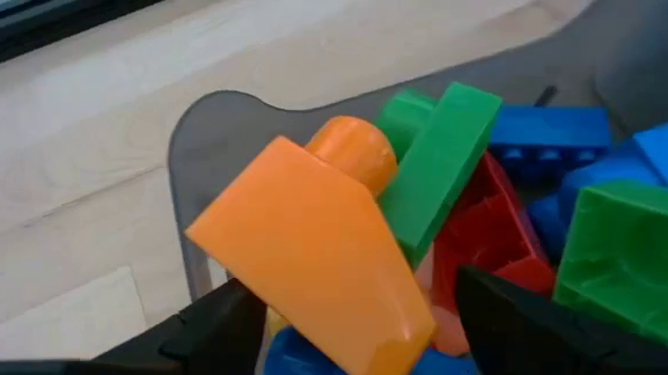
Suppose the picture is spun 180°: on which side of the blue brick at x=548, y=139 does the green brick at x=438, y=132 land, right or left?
right
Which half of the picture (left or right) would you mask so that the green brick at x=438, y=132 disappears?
right
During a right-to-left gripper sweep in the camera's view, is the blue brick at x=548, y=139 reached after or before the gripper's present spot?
before
